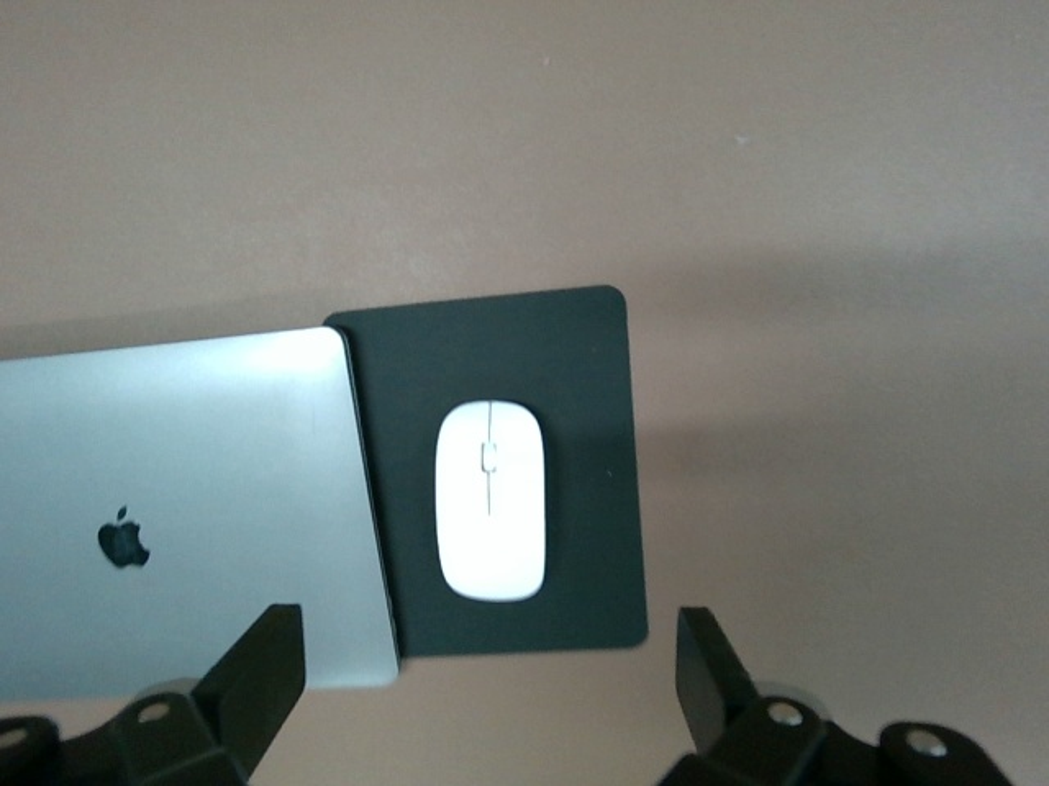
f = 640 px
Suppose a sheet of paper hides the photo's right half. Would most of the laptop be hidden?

No

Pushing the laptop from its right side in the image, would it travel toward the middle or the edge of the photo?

The edge

